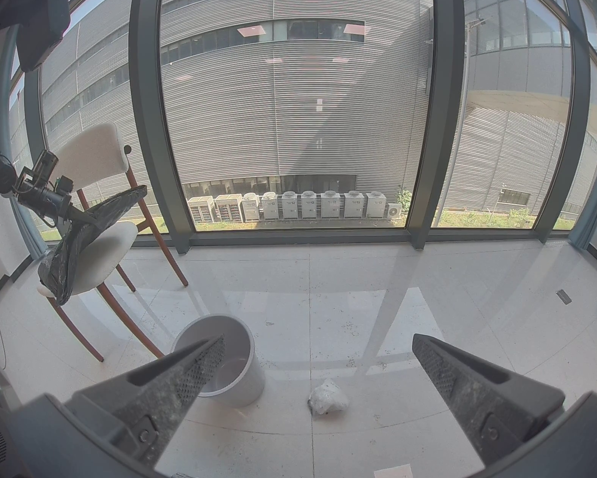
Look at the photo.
Relative to the camera, the spot at pixel (465,220) sits at a depth of 1093 millimetres.
The distance from the camera to the spot at pixel (240,179) is 1081 millimetres.
The spot at pixel (242,272) is at a depth of 1011 millimetres.
